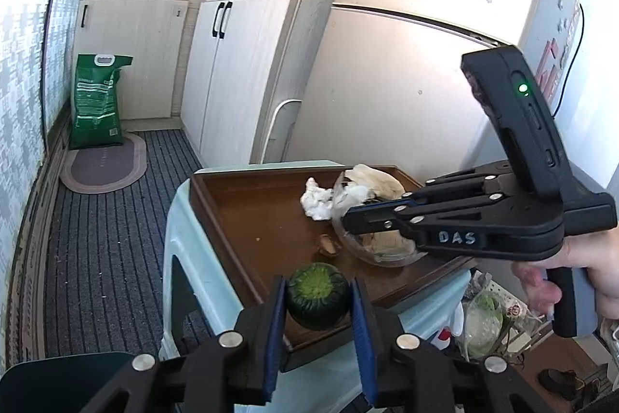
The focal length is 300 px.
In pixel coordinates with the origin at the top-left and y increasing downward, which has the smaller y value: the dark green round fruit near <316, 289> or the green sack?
the green sack
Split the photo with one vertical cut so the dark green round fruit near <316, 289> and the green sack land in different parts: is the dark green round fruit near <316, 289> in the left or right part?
right
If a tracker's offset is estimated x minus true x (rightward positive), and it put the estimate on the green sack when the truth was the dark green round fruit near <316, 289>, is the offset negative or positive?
negative
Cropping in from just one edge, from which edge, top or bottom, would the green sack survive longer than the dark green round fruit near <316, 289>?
bottom
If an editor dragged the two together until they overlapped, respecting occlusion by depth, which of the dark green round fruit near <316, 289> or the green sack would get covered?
the green sack
